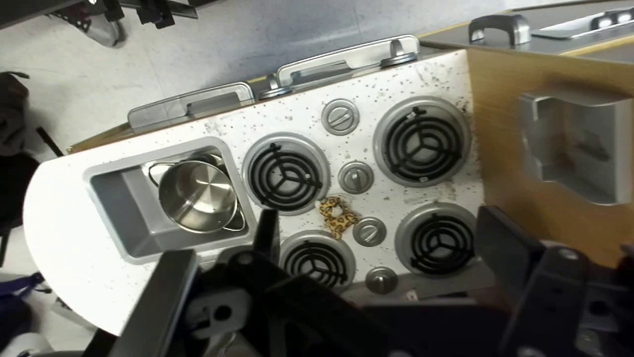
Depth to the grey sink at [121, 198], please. 62.6 centimetres.
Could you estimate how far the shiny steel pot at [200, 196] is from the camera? 60.8 centimetres.
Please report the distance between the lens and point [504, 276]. 13.9 centimetres.
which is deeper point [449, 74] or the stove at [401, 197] The stove at [401, 197].
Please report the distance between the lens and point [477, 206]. 54.1 centimetres.
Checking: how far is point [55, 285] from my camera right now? 66.4 centimetres.
